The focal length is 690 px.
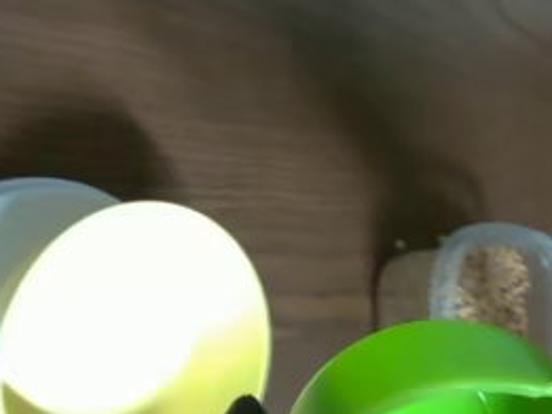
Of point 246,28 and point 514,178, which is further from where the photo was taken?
point 514,178

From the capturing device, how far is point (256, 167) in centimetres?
41.7

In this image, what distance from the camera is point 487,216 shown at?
596 millimetres

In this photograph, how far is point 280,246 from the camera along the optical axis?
426 millimetres

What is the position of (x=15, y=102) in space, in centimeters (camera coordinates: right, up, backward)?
(-11.9, 4.8, -31.8)

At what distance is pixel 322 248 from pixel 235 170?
0.285 ft

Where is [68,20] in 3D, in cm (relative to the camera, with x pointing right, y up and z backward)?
(-10.1, 9.2, -33.9)

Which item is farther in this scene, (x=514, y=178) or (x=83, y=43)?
(x=514, y=178)

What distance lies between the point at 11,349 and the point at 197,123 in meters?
0.170

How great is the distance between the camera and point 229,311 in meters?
0.311

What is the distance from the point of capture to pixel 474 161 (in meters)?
0.588

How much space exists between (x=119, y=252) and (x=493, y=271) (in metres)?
0.305

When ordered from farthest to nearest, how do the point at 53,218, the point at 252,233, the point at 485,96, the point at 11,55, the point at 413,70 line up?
the point at 485,96, the point at 413,70, the point at 252,233, the point at 11,55, the point at 53,218

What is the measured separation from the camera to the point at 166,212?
27.2 cm

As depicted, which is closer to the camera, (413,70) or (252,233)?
(252,233)

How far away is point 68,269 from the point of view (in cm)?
28.2

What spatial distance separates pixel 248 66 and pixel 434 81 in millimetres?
199

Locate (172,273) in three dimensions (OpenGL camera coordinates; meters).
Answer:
(-0.047, -0.030, -0.314)

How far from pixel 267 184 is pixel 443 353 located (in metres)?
0.343

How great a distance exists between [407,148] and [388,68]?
2.46 inches

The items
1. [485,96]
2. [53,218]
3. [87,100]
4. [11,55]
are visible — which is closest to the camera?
[53,218]

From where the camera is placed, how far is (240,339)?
0.308 meters

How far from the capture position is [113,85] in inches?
13.90
